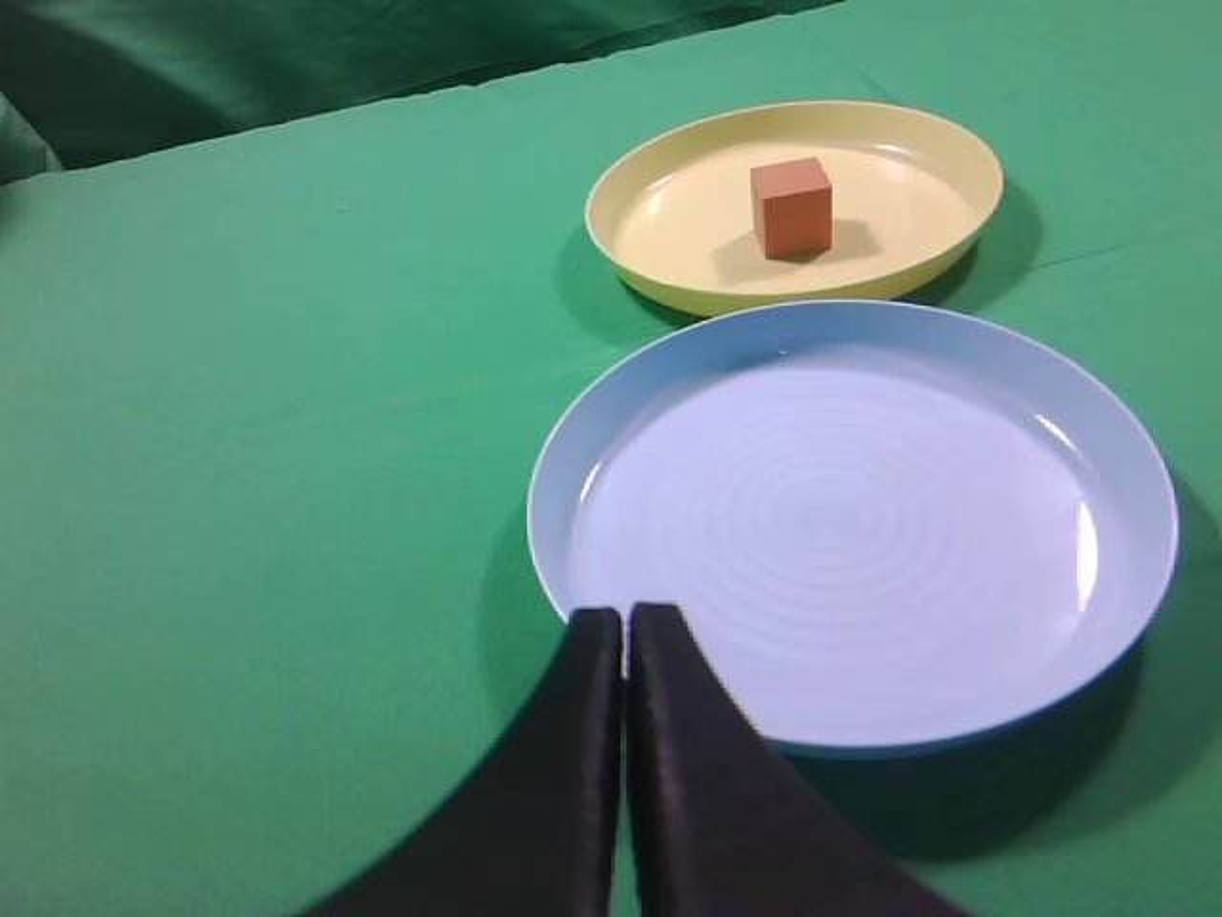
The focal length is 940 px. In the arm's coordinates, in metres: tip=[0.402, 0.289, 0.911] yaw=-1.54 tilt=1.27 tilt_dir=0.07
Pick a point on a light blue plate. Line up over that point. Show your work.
Light blue plate: pixel (1070, 631)
Spot straight below the gripper: below the picture
Offset right in the picture ≈ 0.113 m
Offset up in the picture ≈ 0.102 m
Picture right, in the arm's axes = (cos(yaw), sin(yaw)) = (cos(-1.54), sin(-1.54)) = (0.031, -1.000)
Picture up, in the arm's axes = (-sin(yaw), cos(yaw)) = (1.000, 0.031)
Move = offset right × picture right + offset up × picture up = 0.113 × (0.031, -1.000) + 0.102 × (1.000, 0.031) = (0.106, -0.110) m
Goal = tip + move = (0.402, 0.289) + (0.106, -0.110) = (0.508, 0.179) m
Distance to move = √(0.106² + (-0.110)²) = 0.153 m
Lined up to begin with (within 0.02 m)? 0.153 ≥ 0.02, so no
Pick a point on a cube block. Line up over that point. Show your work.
Cube block: pixel (791, 207)
Spot straight below the gripper: below the picture
Offset right in the picture ≈ 0.067 m
Offset up in the picture ≈ 0.333 m
Picture right, in the arm's axes = (cos(yaw), sin(yaw)) = (cos(-1.54), sin(-1.54)) = (0.031, -1.000)
Picture up, in the arm's axes = (-sin(yaw), cos(yaw)) = (1.000, 0.031)
Move = offset right × picture right + offset up × picture up = 0.067 × (0.031, -1.000) + 0.333 × (1.000, 0.031) = (0.335, -0.057) m
Goal = tip + move = (0.402, 0.289) + (0.335, -0.057) = (0.737, 0.232) m
Distance to move = √(0.335² + (-0.057)²) = 0.340 m
Lined up to begin with (within 0.02 m)? 0.340 ≥ 0.02, so no
